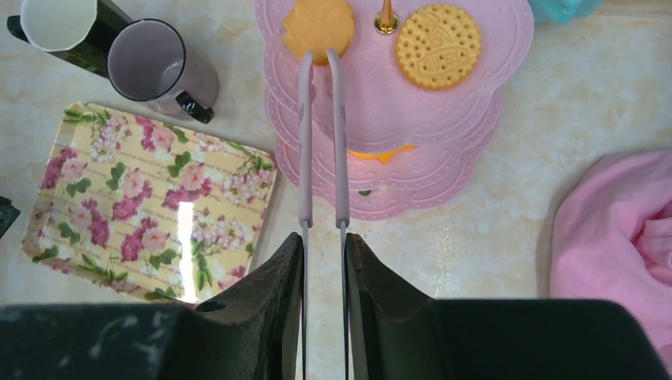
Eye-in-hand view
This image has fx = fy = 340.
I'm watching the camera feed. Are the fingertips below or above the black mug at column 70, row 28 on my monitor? Below.
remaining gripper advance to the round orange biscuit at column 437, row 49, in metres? 0.101 metres.
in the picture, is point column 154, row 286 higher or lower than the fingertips Lower.
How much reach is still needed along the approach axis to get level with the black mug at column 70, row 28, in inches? 10.2 inches.
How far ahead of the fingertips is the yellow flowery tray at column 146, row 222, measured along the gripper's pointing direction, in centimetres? 16.6 centimetres.
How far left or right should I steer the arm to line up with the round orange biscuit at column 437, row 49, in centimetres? Right: 6.0 centimetres.
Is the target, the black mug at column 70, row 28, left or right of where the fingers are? Left.
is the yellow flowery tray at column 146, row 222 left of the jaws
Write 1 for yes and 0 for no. 1
